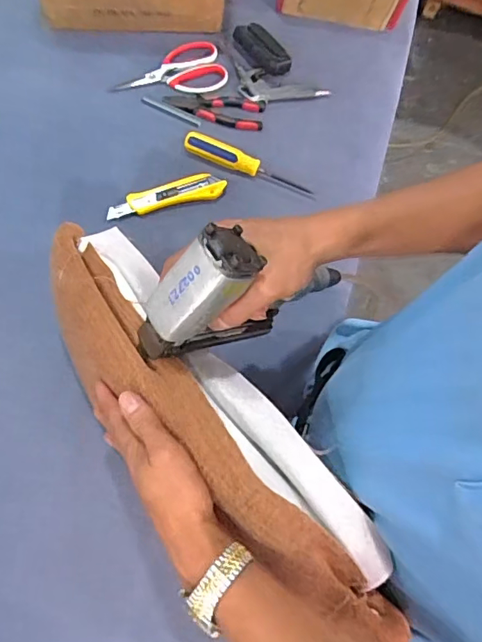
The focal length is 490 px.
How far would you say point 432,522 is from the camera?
29.3cm

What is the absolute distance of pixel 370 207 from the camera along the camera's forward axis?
1.286 feet

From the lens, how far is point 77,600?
523 mm

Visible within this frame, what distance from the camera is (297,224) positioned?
384mm

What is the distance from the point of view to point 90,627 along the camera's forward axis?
0.52 meters

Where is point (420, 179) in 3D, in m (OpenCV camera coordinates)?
(0.565, -0.462, 1.625)

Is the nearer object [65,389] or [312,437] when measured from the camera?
[312,437]

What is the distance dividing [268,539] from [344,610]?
2.80 inches

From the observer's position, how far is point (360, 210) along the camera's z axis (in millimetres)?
392

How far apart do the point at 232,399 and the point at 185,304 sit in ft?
0.32

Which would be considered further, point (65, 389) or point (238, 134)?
point (238, 134)

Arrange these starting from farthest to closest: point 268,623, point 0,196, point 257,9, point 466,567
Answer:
point 257,9, point 0,196, point 268,623, point 466,567

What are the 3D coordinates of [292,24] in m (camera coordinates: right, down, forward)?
(0.084, -0.503, 0.810)

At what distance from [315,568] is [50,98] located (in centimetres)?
70.9

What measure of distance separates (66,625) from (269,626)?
0.991 feet

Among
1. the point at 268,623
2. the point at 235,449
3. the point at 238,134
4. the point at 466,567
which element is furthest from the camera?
the point at 238,134

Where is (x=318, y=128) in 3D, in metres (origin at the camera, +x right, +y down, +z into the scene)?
(0.116, -0.300, 0.760)

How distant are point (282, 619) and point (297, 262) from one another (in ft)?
0.77

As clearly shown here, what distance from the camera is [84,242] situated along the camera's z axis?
1.445 feet

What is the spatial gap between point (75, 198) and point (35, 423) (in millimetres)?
310

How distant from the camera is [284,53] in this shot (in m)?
0.77

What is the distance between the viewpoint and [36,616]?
51.3cm
